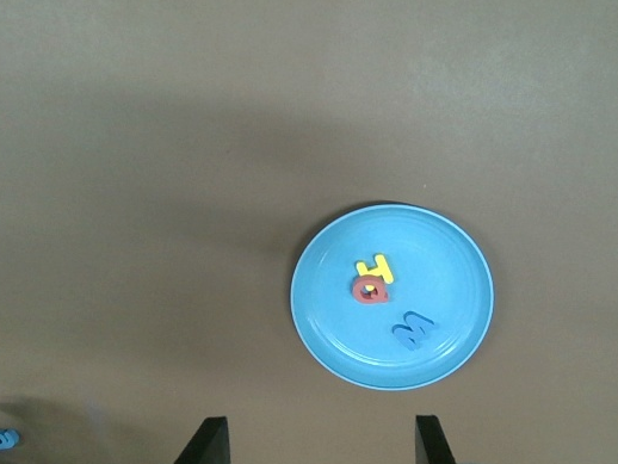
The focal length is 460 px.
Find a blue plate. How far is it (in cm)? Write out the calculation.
Pixel: (401, 342)
Edges: (291, 297), (493, 297)
Size in the image = 493 - 291 = 202 px
Actual size ~ 19.6 cm
Depth = focal length * actual size / size in the image = 460 * 19.6 / 202 = 44.6 cm
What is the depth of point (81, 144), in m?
0.444
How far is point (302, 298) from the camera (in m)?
0.463
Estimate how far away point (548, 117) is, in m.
0.410
